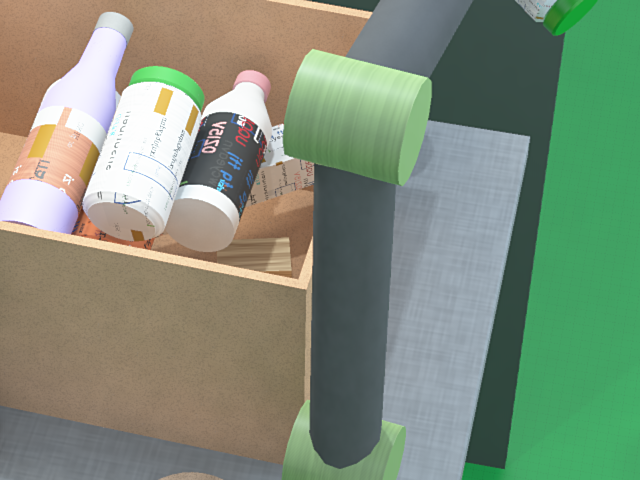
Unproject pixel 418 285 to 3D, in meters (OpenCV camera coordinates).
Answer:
(0.084, 0.039, 1.844)

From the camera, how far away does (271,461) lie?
1.716 meters

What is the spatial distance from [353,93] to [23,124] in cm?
71.4

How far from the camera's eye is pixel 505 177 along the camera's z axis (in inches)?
75.99

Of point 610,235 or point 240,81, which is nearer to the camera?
point 240,81

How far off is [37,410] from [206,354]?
0.612 ft

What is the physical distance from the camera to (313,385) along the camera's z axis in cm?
150.0

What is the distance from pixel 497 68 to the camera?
219.3 cm

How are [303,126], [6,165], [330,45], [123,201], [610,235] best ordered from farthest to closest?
[610,235] > [6,165] > [330,45] > [123,201] > [303,126]

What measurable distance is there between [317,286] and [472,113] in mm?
864

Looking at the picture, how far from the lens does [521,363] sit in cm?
280.3

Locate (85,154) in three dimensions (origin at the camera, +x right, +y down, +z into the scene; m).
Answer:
(-0.183, -0.067, 1.681)

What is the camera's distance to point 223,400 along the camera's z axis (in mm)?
1672

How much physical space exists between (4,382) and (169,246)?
21.5cm

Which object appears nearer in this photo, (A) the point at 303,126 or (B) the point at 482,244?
(A) the point at 303,126

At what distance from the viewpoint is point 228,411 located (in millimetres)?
1681

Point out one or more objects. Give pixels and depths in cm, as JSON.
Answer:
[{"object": "jar", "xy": [144, 154], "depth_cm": 163.5}]

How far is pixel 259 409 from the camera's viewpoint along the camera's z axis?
1669mm
